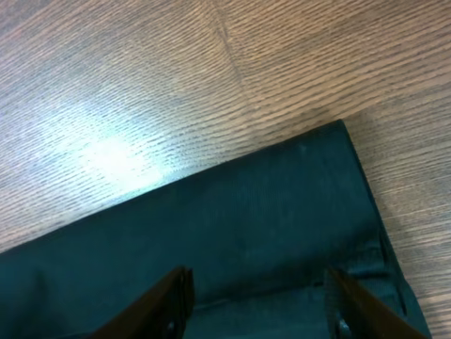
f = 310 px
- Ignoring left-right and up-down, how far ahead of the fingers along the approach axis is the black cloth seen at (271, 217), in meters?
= 0.091
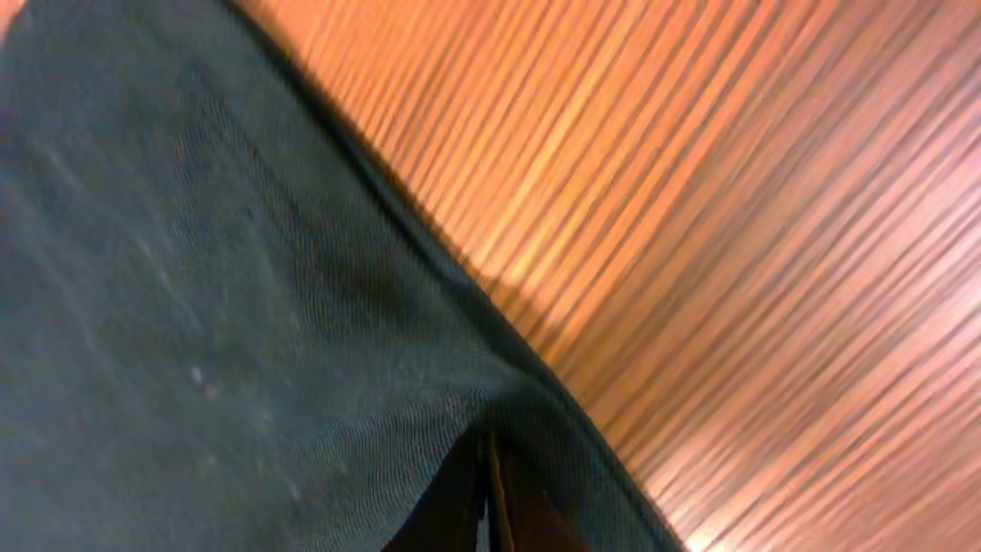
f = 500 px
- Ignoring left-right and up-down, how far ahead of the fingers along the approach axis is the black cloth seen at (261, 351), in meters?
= 0.017
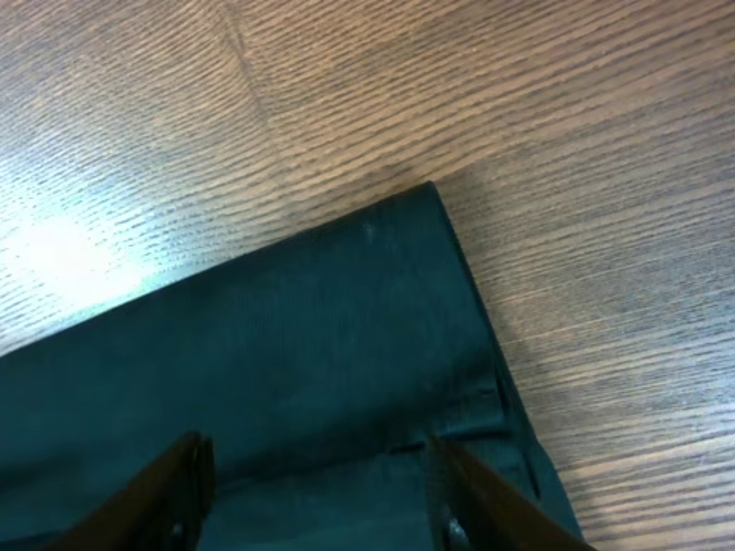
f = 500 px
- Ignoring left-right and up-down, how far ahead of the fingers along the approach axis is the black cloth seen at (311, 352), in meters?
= 0.093
